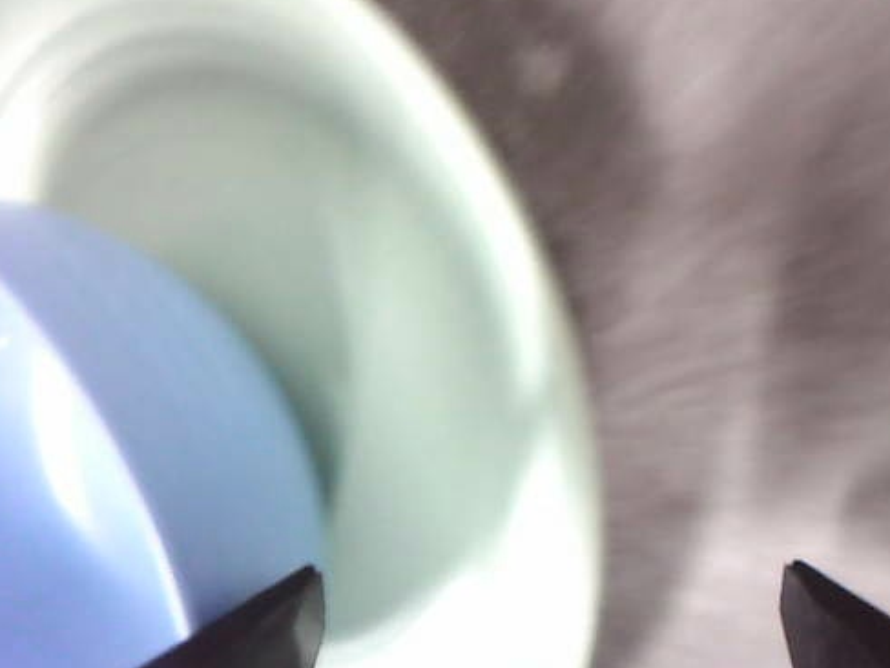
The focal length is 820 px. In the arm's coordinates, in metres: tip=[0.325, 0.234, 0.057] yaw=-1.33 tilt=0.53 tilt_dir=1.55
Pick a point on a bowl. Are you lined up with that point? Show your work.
Bowl: pixel (134, 501)
Where the gripper would land: (633, 528)
Offset right in the picture ≈ -0.045 m
Offset up in the picture ≈ 0.017 m
Picture right, in the arm's axes = (cos(yaw), sin(yaw)) = (cos(-1.33), sin(-1.33)) = (0.238, -0.971)
Picture up, in the arm's axes = (-sin(yaw), cos(yaw)) = (0.971, 0.238)
Move = offset right * picture right + offset up * picture up = -0.045 * (0.238, -0.971) + 0.017 * (0.971, 0.238) = (0.006, 0.048) m
Goal = tip + move = (0.325, 0.234) + (0.006, 0.048) = (0.331, 0.282) m
Length of the move = sqrt(0.006^2 + 0.048^2) = 0.048 m
Lined up (within 0.02 m)? 0.048 >= 0.02, so no
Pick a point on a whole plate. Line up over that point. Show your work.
Whole plate: pixel (232, 114)
Where the gripper would land: (633, 528)
Offset right in the picture ≈ -0.082 m
Offset up in the picture ≈ 0.072 m
Picture right, in the arm's axes = (cos(yaw), sin(yaw)) = (cos(-1.33), sin(-1.33)) = (0.238, -0.971)
Picture up, in the arm's axes = (-sin(yaw), cos(yaw)) = (0.971, 0.238)
Move = offset right * picture right + offset up * picture up = -0.082 * (0.238, -0.971) + 0.072 * (0.971, 0.238) = (0.050, 0.097) m
Goal = tip + move = (0.325, 0.234) + (0.050, 0.097) = (0.375, 0.331) m
Length of the move = sqrt(0.050^2 + 0.097^2) = 0.109 m
Lined up already (within 0.02 m)? 0.109 >= 0.02, so no
